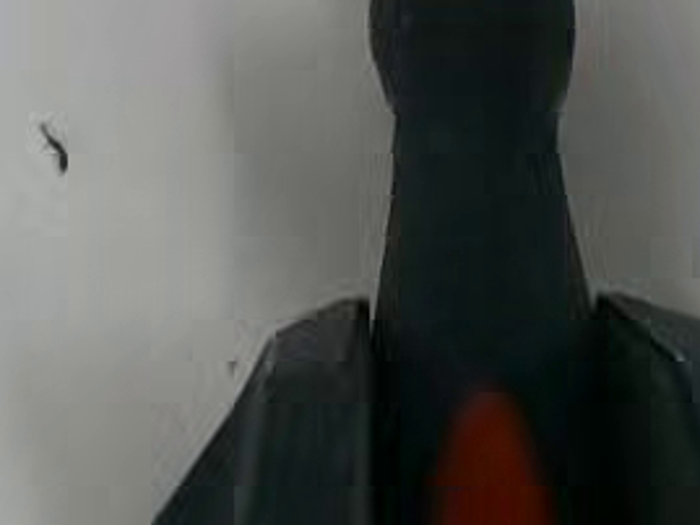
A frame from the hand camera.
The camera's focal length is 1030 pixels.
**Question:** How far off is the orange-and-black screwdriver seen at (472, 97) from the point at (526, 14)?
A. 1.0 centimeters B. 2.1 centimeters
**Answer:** A. 1.0 centimeters

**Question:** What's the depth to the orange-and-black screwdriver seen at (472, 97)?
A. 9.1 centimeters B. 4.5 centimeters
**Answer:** A. 9.1 centimeters

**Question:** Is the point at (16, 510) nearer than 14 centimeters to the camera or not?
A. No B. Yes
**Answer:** B. Yes

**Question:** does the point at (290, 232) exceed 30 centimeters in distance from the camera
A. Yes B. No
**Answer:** B. No

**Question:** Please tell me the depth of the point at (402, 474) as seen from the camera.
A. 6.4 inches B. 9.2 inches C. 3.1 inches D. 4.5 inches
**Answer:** C. 3.1 inches

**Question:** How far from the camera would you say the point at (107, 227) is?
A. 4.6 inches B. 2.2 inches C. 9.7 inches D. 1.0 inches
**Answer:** A. 4.6 inches

